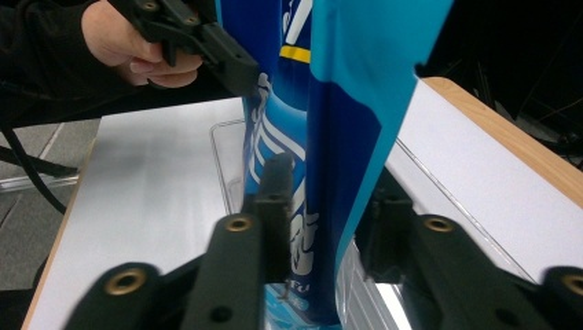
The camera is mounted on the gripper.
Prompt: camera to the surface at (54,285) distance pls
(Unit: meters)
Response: 0.252

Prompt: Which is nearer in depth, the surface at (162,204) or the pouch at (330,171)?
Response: pouch at (330,171)

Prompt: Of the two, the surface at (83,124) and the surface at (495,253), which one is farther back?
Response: surface at (83,124)

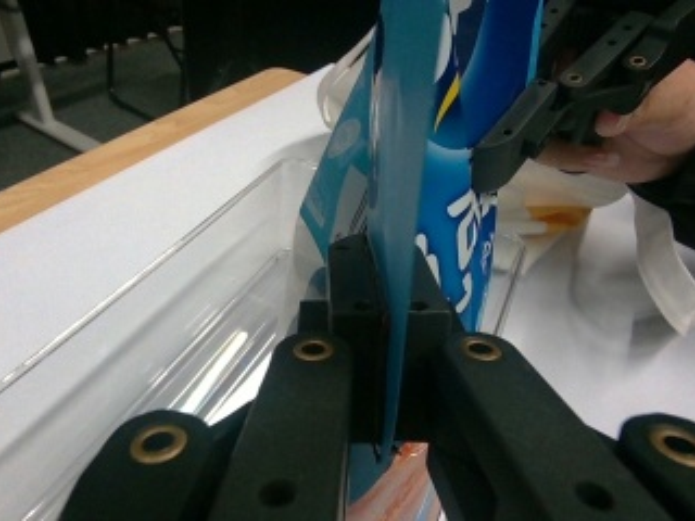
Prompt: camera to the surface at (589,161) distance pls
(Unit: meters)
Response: 0.239

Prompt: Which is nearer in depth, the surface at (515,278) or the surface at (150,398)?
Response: surface at (150,398)

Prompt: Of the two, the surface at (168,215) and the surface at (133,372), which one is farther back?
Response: surface at (168,215)

